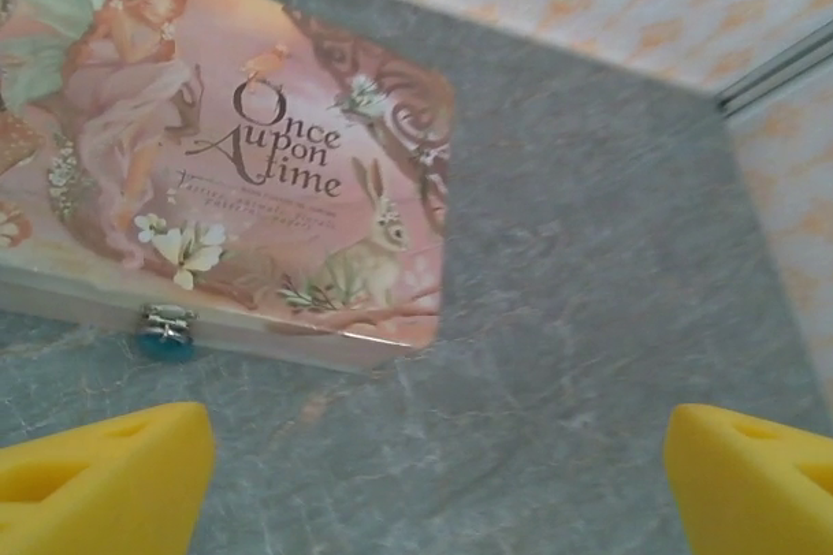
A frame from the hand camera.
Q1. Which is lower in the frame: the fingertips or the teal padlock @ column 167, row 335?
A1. The fingertips.

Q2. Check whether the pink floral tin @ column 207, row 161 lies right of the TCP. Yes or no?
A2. No.

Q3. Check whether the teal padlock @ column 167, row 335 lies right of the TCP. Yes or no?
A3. No.

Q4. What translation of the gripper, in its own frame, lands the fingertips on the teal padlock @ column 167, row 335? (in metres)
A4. Left: 0.121 m, down: 0.075 m, forward: 0.123 m.

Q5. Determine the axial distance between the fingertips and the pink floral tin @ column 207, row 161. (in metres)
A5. 0.164 m.

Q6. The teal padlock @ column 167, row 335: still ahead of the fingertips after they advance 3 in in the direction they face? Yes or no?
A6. Yes.

